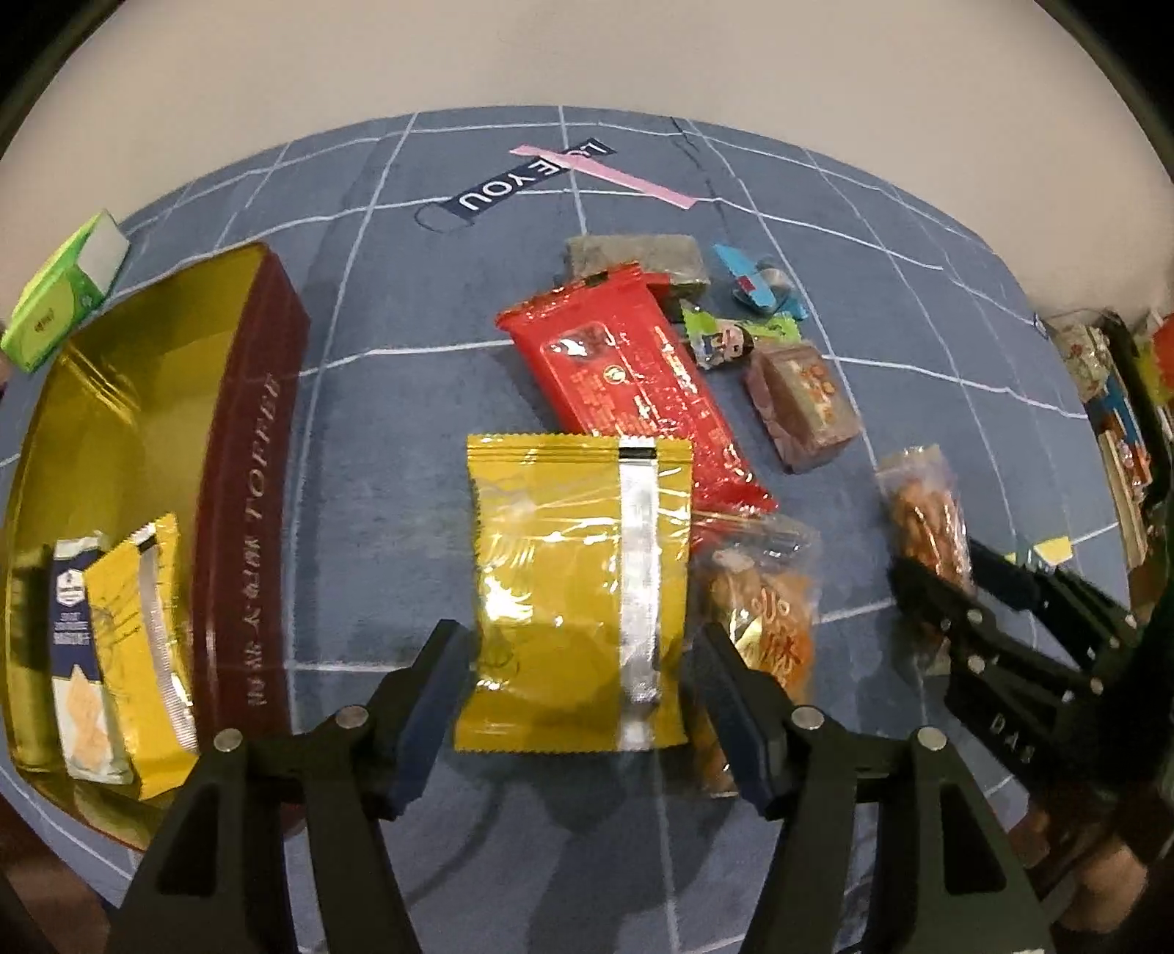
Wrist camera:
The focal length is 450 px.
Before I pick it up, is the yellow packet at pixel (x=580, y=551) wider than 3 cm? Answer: Yep.
